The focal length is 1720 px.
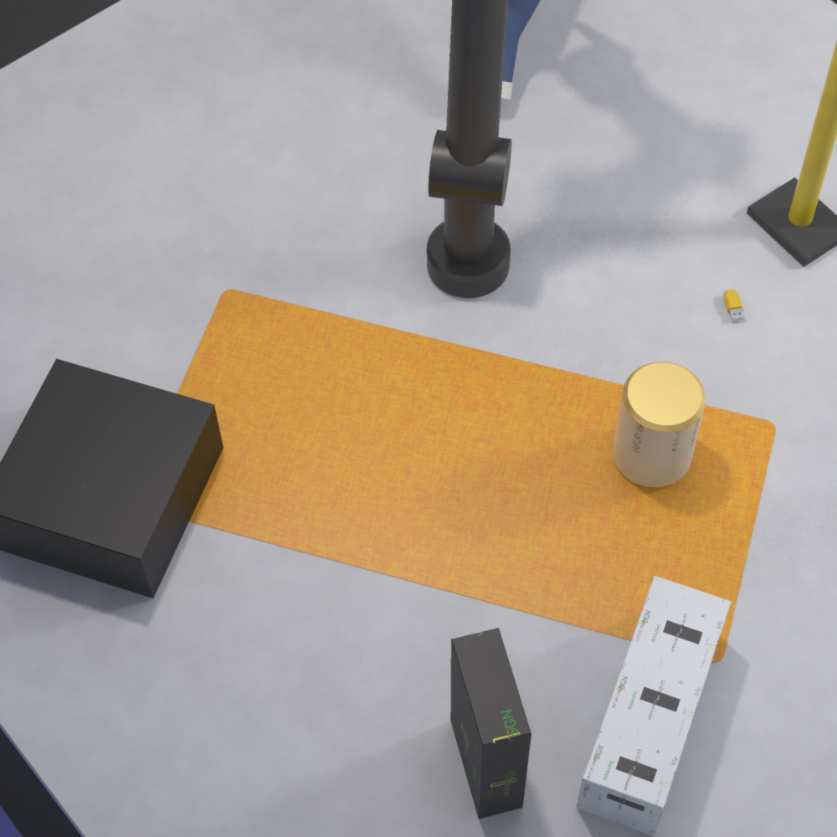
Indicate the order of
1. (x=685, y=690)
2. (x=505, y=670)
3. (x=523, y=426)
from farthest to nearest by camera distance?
(x=523, y=426), (x=685, y=690), (x=505, y=670)

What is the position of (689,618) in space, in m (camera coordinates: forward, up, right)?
(1.467, -0.170, 0.230)

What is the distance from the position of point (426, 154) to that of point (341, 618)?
54.4 cm

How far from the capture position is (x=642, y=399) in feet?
5.041

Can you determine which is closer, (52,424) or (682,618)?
(682,618)

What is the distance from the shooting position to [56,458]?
1.548 meters

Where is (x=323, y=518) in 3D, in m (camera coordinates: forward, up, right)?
(1.603, -0.093, -0.088)

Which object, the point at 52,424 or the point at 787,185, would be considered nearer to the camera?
the point at 52,424

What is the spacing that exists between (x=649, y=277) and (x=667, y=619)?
1.373 ft

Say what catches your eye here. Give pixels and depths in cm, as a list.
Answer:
- can [658, 423]: 152.3 cm

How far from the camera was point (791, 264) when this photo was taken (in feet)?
5.738

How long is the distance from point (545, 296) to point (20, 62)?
25.68 inches

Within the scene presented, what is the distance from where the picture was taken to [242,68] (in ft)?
6.224

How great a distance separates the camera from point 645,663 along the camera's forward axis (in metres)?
1.446

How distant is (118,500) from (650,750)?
0.510m

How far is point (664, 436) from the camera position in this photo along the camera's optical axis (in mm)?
1531

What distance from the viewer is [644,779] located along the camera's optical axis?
4.570 feet

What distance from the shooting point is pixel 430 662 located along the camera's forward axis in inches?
60.13
